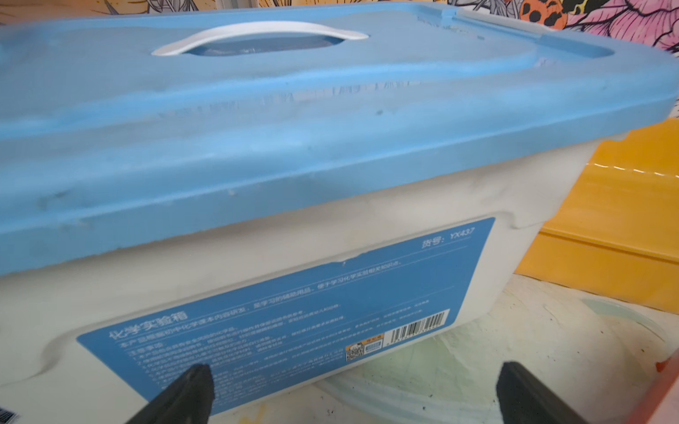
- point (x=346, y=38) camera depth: 6.2 in
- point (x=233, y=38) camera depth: 6.4 in
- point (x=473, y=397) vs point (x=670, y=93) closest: Point (x=670, y=93)
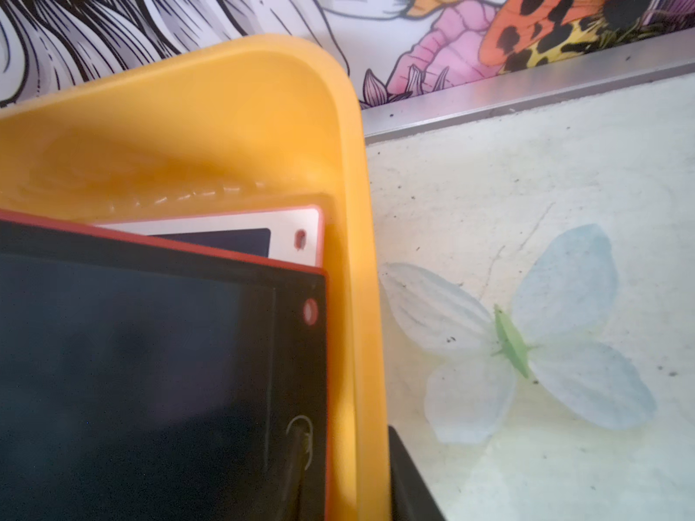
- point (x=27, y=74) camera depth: 7.0 in
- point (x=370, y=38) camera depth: 6.9 in
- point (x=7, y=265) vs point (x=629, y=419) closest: Point (x=7, y=265)
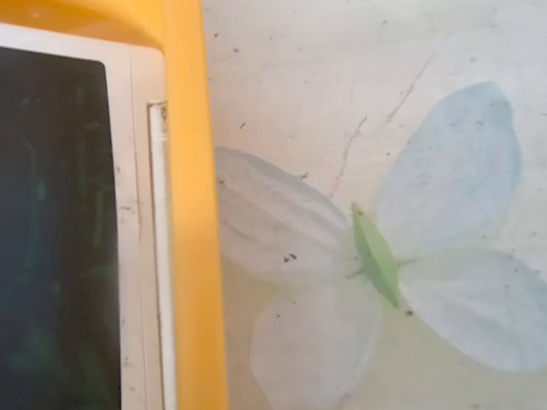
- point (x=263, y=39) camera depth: 6.9 in
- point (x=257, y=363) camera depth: 5.8 in
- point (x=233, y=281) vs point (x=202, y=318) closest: Point (x=202, y=318)
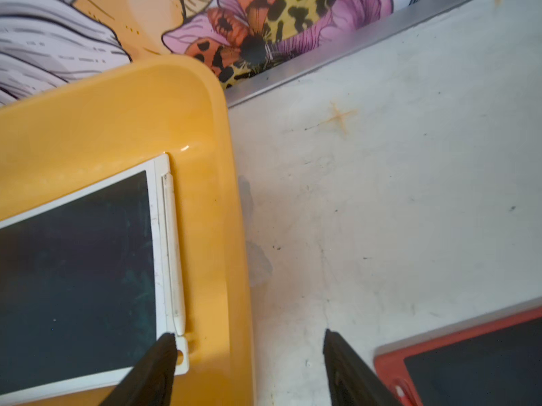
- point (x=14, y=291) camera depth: 7.1 in
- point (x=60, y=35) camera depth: 6.4 in
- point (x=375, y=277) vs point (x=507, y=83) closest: Point (x=375, y=277)
